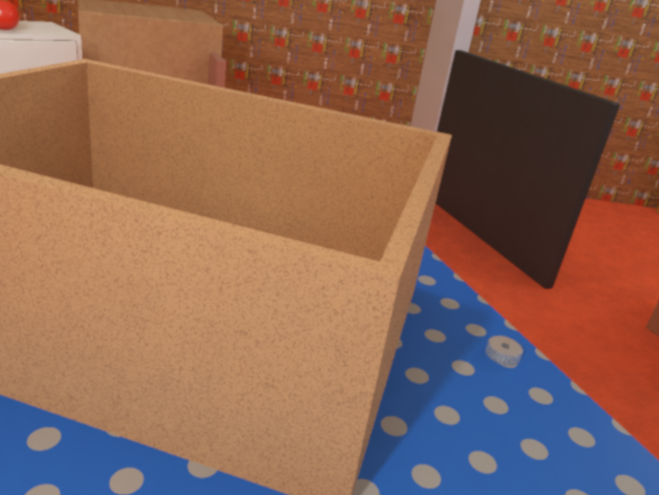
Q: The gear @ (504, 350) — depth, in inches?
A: 20.2
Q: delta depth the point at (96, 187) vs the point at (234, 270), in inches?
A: 14.2
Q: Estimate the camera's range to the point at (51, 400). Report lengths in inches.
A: 15.2
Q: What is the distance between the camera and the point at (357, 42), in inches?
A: 108.9
